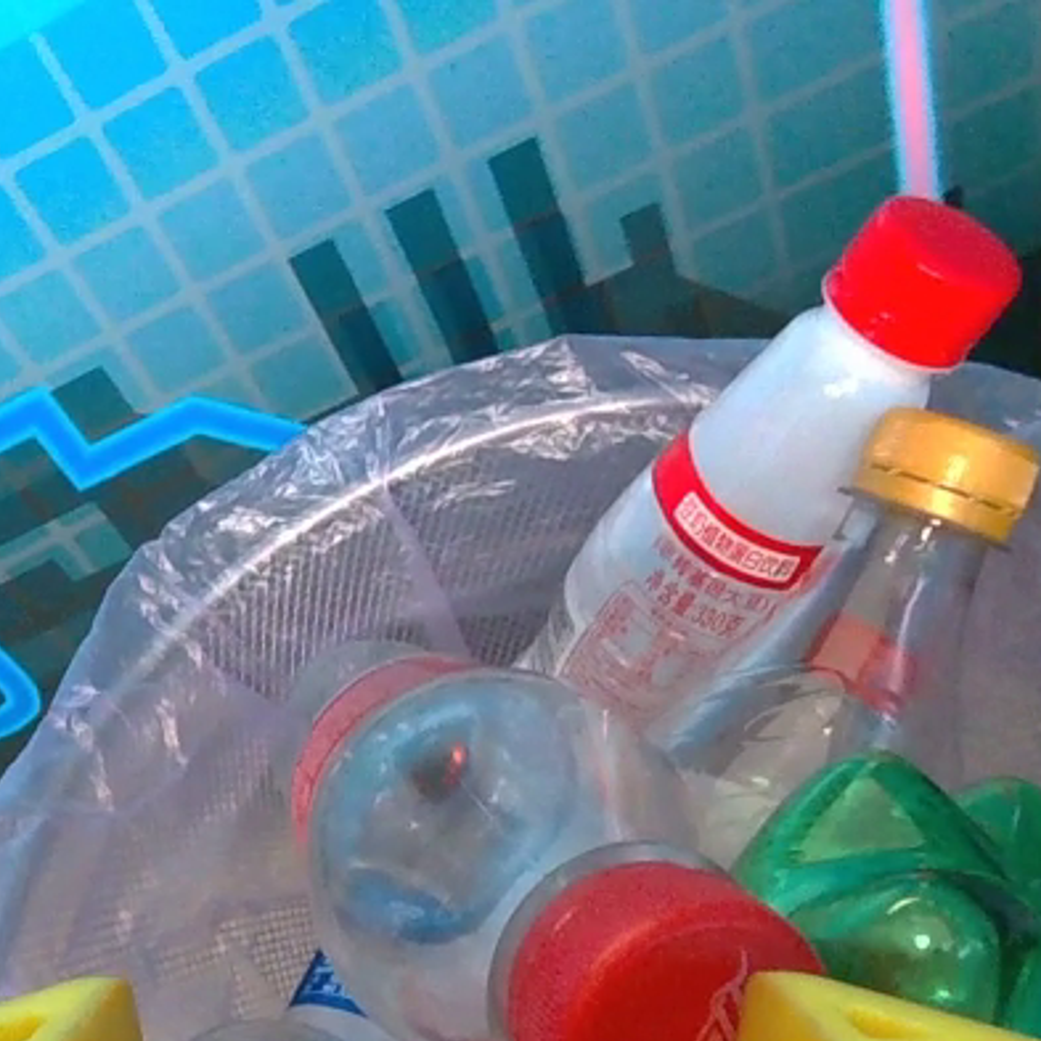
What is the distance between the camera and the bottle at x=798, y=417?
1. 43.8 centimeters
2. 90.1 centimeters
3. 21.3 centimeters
3. 21.3 centimeters
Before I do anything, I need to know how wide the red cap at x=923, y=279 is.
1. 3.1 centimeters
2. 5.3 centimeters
1. 3.1 centimeters
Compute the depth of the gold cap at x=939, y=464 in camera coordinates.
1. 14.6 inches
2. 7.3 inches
2. 7.3 inches
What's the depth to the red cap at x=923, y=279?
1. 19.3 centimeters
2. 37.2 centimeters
1. 19.3 centimeters
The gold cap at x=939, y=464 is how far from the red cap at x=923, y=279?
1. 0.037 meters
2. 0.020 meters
1. 0.037 meters
